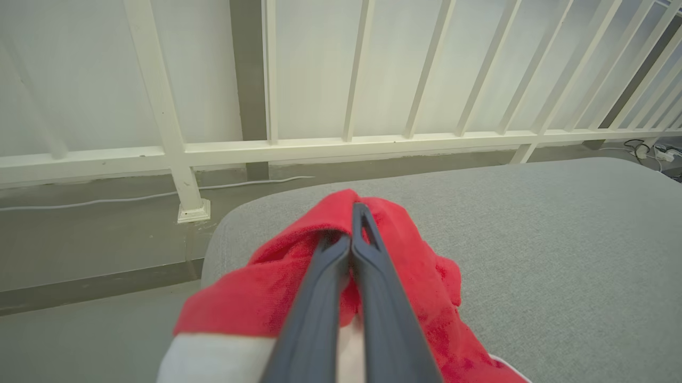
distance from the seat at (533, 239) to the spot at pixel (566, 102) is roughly 38 inches
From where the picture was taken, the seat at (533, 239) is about 12 inches away.
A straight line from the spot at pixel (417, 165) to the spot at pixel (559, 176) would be 21 inches long.
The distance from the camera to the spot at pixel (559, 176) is 17 inches.
